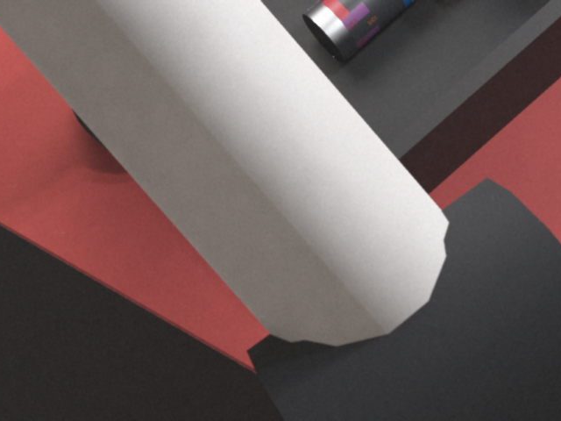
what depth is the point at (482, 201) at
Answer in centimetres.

41.5 cm.

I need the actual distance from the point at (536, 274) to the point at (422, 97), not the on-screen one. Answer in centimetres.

53.7 cm.

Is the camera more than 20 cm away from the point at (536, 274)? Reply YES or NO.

YES.

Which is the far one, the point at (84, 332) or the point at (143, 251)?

The point at (84, 332).

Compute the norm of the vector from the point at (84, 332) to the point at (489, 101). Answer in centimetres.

121.2 cm.

